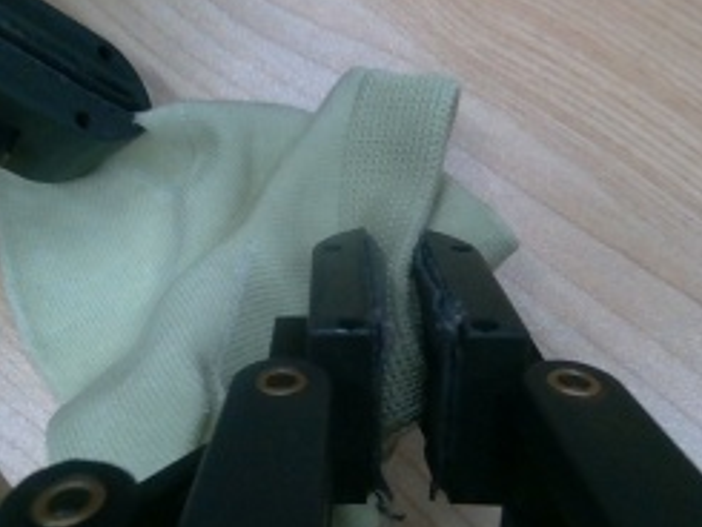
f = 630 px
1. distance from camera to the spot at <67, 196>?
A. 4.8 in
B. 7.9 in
A
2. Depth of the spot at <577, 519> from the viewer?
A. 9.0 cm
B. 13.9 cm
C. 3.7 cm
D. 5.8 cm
D
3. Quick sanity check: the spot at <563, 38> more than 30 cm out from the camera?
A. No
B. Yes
A
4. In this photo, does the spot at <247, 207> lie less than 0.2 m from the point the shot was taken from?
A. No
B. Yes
B
